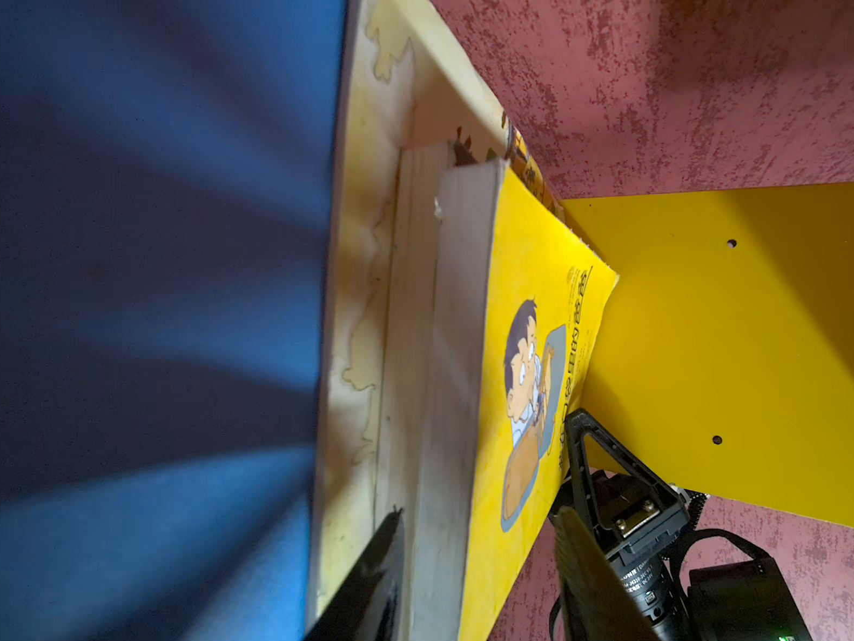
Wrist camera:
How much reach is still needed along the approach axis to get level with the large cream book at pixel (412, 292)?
around 4 cm

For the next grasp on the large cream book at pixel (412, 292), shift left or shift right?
left

